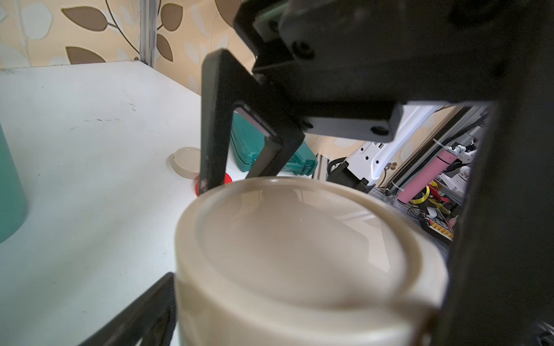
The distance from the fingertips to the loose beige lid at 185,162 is 36.6 centimeters.
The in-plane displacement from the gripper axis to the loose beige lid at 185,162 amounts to 18.9 centimeters left and 7.5 centimeters down.
